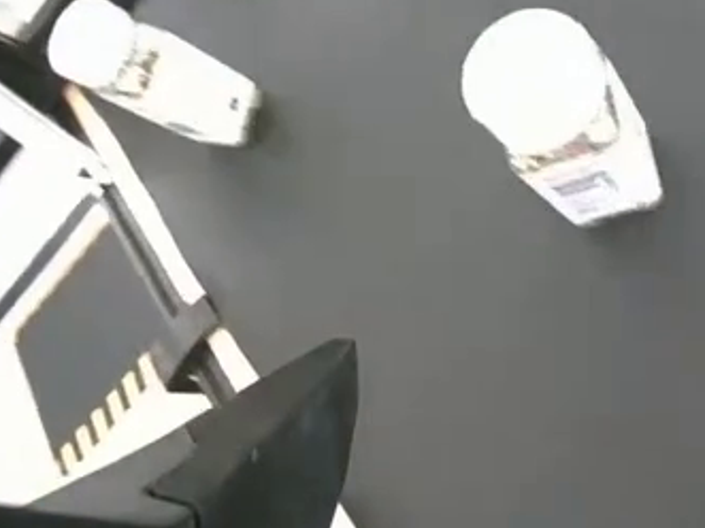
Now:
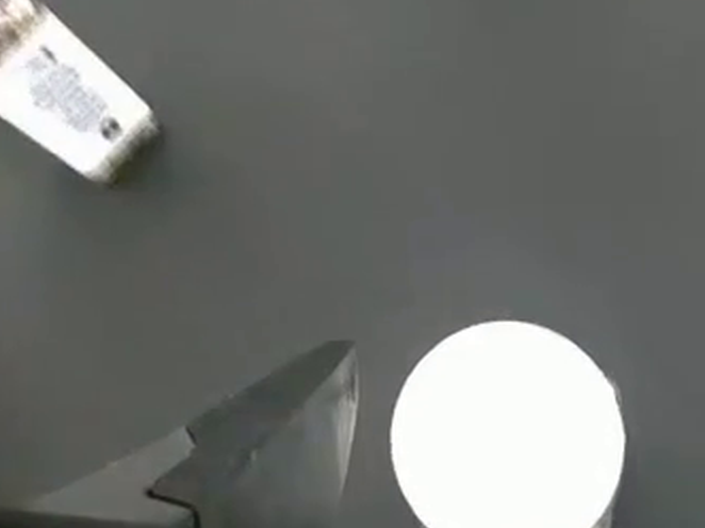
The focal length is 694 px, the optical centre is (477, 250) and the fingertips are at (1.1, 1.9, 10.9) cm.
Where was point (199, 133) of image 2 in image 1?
[297, 96]
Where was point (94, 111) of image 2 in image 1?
[221, 94]
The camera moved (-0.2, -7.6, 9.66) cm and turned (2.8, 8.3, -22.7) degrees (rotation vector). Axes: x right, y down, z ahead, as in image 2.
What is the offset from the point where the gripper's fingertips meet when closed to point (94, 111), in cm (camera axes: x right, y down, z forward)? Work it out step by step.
Match in image 1: (221, 94)
Lens distortion: small
Corrected for the turn = (221, 94) rotated by (-2.8, -8.3, 22.7) degrees = (186, 10)
Shift in y = 10 - 111 = -101 px
Pixels from centre = 10 - 250 = -240 px
Depth = (focal length × move down - pixels from centre × move ahead) / shift = (694 × (-7.6) - (-240) × 9.66) / (-101) = (-5274.4 - (-2318.4)) / (-101) = -2956 / (-101) = 29.3 cm
Right of the camera ≈ -16.4 cm
Down from the camera ≈ -5.9 cm
From the fingertips = (right, down, depth) - fingertips = (-16.4, -5.9, 29.3) - (1.1, 1.9, 10.9) = (-17.5, -7.8, 18.4) cm
Between the fingers? no
